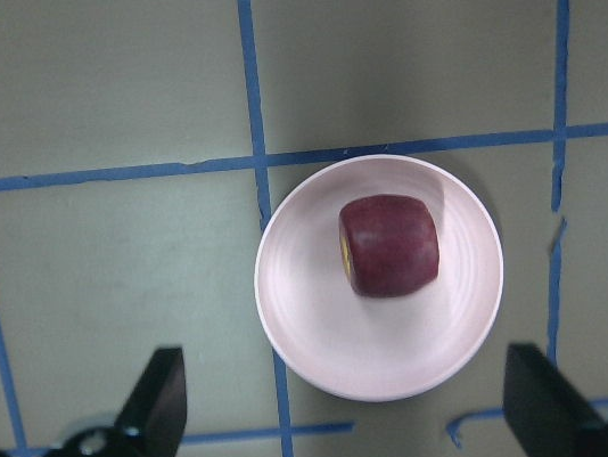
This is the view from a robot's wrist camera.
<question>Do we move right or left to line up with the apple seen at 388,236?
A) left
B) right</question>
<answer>B)</answer>
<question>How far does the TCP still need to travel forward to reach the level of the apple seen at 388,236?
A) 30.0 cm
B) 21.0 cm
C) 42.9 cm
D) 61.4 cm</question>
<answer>B)</answer>
